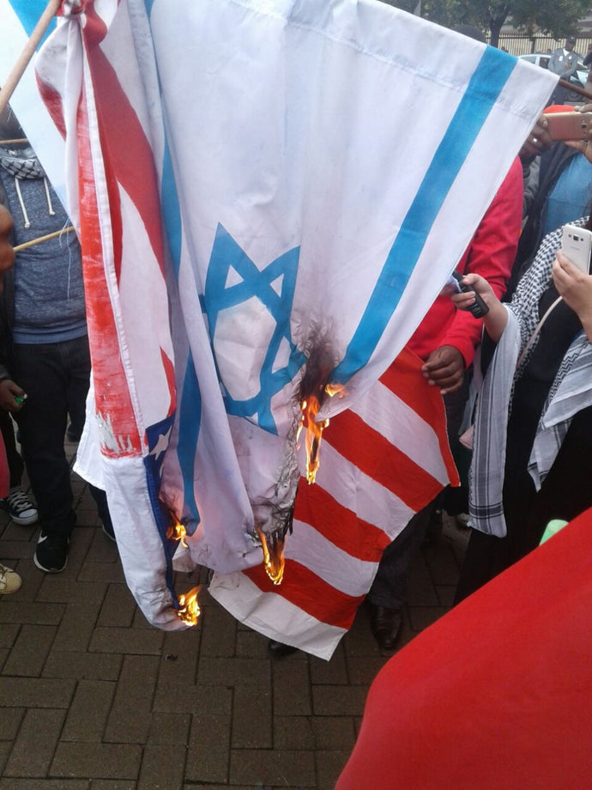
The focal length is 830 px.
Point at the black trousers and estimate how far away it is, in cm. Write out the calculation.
Location: (417, 525)
Endpoints: (383, 605), (467, 377)
Size in the image = √((467 − 383)² + (605 − 377)²) = 243 px
Actual size ≈ 76.0 cm
Depth = focal length × actual size ÷ size in the image = 830 × 76.0 ÷ 243 = 259.6 cm
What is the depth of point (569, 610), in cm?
127.8
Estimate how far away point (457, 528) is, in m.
3.240
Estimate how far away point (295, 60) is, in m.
1.612
